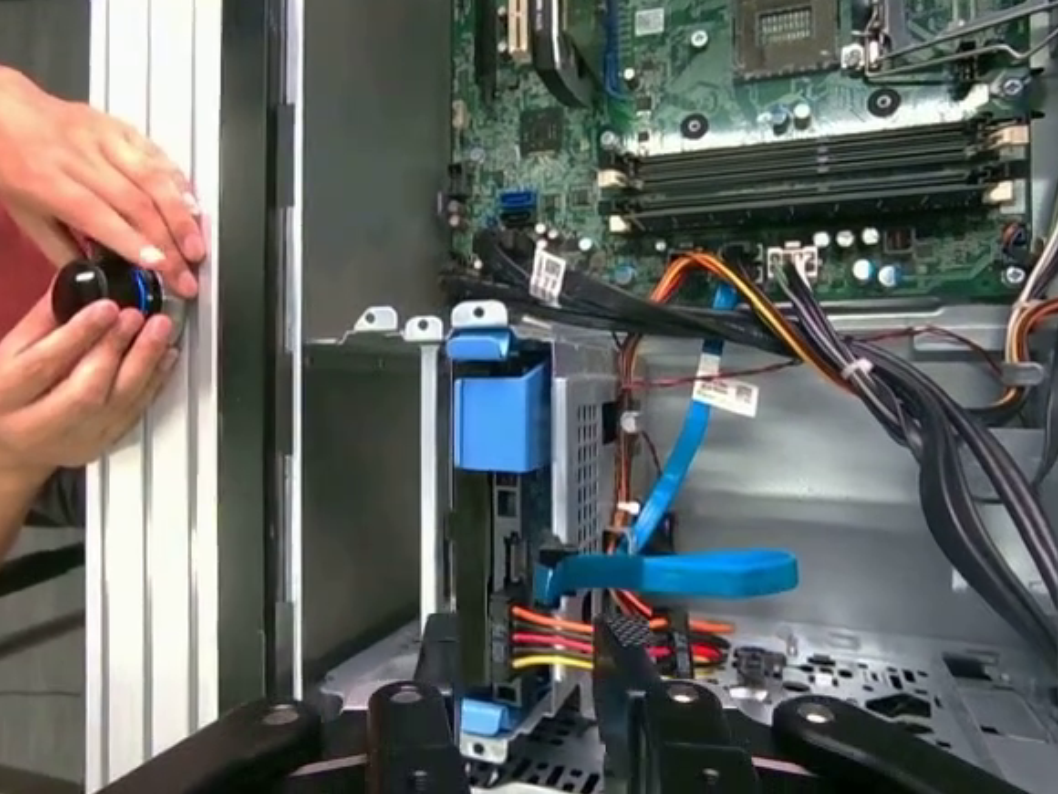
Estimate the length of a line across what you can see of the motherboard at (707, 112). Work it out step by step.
True size ≈ 24.2 cm
Edges: (453, 112), (1031, 112)
Apparent size = 1031 − 453 = 578 px
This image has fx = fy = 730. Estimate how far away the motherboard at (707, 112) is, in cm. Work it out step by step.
Distance = focal length × true size ÷ apparent size = 730 × 24.2 ÷ 578 = 30.6 cm
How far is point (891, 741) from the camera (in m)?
0.100
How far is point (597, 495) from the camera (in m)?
0.250
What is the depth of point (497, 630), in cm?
19.8
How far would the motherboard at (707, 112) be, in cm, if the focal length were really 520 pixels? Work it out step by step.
Distance = focal length × true size ÷ apparent size = 520 × 24.2 ÷ 578 = 21.8 cm
